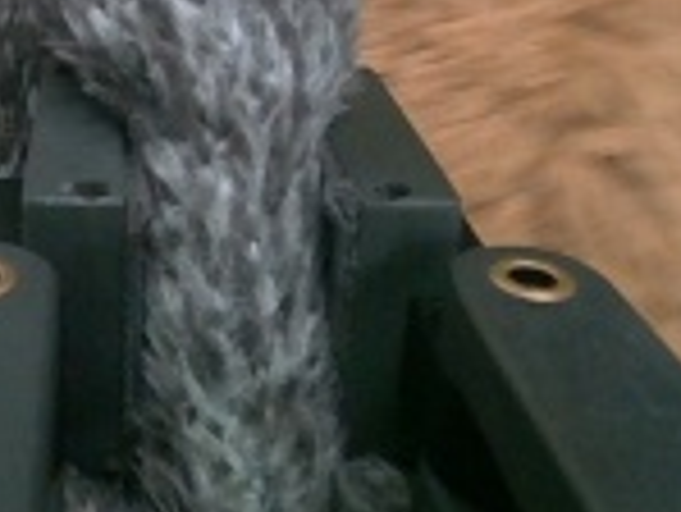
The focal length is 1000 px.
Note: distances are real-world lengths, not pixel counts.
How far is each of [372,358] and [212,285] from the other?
0.050 ft

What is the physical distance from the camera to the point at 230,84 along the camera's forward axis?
86mm

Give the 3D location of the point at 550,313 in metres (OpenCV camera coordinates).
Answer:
(0.015, 0.004, 0.078)

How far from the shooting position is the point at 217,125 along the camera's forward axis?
0.09 m

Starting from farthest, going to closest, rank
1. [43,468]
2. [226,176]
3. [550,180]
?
[550,180] > [226,176] > [43,468]

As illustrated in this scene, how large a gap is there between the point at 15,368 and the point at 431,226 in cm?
3.7

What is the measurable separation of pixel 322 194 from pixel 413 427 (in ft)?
0.07

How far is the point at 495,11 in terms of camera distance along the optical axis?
0.17 metres

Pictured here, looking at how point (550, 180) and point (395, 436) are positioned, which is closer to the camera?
point (395, 436)

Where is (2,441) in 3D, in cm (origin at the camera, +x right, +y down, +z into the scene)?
(-2.0, 1.1, 5.9)

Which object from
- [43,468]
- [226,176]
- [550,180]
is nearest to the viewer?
[43,468]

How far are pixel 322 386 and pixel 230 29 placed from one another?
0.03 m

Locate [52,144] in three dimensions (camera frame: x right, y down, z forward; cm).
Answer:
(-2.6, -1.0, 8.6)

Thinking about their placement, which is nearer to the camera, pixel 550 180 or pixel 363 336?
pixel 363 336

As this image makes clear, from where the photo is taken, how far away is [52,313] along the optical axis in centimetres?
7.1

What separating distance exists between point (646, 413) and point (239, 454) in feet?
0.11

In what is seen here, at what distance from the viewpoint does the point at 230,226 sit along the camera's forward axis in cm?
8.5

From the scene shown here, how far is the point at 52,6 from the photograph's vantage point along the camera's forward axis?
91mm

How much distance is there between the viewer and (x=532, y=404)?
68 millimetres

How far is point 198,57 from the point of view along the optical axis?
0.09 metres

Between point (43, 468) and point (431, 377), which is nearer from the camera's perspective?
point (43, 468)

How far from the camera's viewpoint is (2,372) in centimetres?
6.4

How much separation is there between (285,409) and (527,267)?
23 mm
